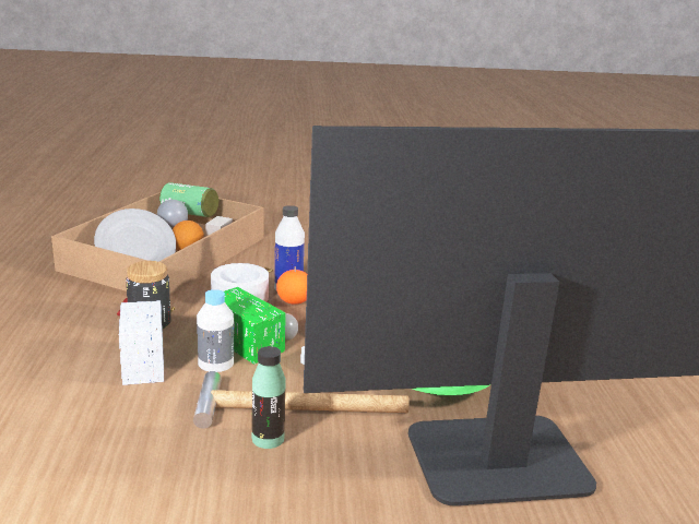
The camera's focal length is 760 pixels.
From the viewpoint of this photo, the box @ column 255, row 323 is 119.7 cm away.
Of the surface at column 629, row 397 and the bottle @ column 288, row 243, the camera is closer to the surface at column 629, row 397.
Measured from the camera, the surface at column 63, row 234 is 150.7 cm away.
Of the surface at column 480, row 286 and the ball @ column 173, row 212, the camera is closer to the surface at column 480, row 286.
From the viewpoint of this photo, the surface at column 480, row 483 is 97.2 cm away.
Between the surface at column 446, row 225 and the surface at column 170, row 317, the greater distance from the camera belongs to the surface at column 170, row 317.
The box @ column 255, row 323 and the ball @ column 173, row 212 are 51.4 cm apart.
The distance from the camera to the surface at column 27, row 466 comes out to 96.4 cm.
